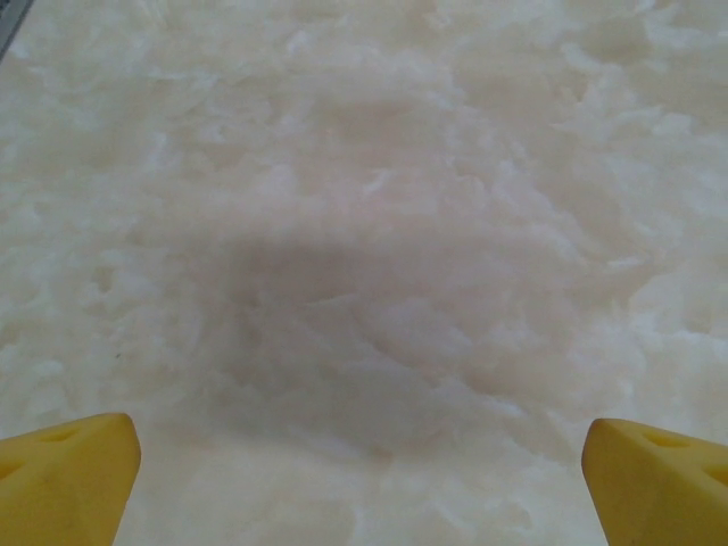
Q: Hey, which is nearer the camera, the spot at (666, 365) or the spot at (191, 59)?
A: spot at (666, 365)
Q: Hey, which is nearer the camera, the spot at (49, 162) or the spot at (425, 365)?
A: spot at (425, 365)
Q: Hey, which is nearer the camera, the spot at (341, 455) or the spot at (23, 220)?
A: spot at (341, 455)
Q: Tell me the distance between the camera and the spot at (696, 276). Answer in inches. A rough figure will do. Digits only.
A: 8
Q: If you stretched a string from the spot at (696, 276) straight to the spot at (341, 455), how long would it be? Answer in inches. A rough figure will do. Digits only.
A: 7
